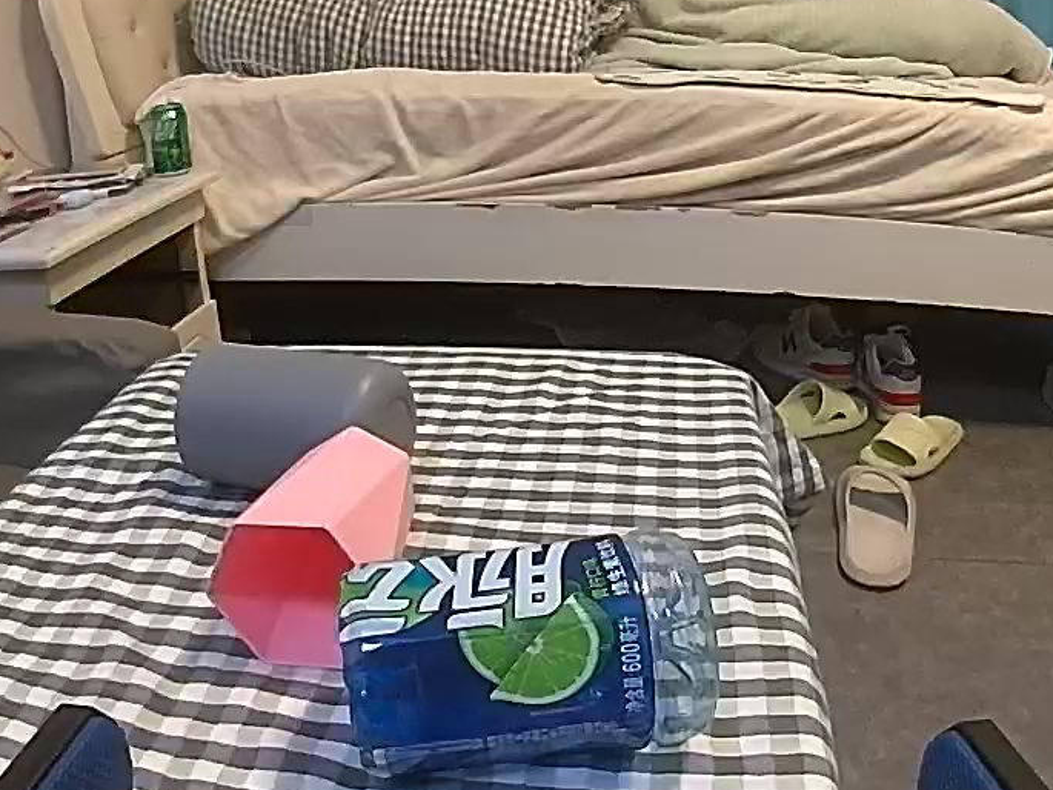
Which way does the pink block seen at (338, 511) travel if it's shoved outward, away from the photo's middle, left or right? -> Left
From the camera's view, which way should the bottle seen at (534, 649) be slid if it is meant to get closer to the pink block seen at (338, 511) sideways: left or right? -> Left
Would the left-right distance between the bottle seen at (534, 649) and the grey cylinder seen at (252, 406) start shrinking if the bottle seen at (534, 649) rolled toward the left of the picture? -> Yes
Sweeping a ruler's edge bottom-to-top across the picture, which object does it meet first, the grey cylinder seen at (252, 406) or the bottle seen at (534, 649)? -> The bottle
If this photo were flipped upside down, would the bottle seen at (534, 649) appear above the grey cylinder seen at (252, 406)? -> Yes
